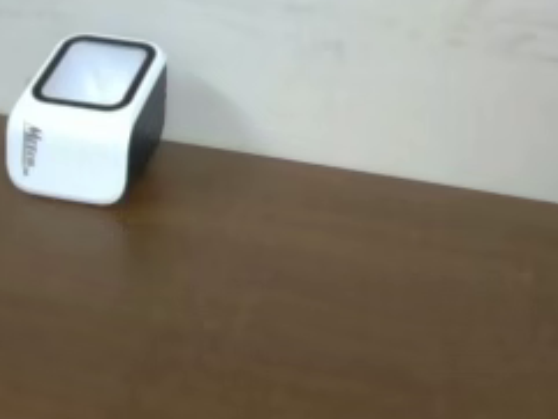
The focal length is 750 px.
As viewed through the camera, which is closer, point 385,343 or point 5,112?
point 385,343

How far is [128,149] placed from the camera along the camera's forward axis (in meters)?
0.526

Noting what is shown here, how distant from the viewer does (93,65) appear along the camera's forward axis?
564mm

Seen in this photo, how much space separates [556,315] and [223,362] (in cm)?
21.2

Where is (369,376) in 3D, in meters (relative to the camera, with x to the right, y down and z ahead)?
(0.047, 0.088, 0.393)

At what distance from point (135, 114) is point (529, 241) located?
0.974ft

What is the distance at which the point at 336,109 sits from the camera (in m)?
0.619

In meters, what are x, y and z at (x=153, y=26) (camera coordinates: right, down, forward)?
(-0.102, -0.149, 0.621)

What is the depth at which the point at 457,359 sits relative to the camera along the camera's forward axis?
16.24 inches

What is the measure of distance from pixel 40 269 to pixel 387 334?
21.2 cm

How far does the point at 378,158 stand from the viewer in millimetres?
629

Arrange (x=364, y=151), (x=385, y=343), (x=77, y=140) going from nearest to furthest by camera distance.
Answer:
1. (x=385, y=343)
2. (x=77, y=140)
3. (x=364, y=151)

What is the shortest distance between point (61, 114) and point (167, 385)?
235 mm

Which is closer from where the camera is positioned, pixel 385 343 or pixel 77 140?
pixel 385 343

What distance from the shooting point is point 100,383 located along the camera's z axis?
0.368 meters

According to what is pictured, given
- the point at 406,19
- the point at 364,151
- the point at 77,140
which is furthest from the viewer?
the point at 364,151

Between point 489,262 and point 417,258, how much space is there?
5.0 cm

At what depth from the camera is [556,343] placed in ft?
1.428

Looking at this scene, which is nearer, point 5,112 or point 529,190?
point 529,190

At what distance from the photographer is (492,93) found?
1.930ft

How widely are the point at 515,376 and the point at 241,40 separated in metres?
0.344

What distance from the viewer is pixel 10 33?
2.128ft

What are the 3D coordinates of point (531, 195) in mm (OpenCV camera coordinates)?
(206, -11, 616)
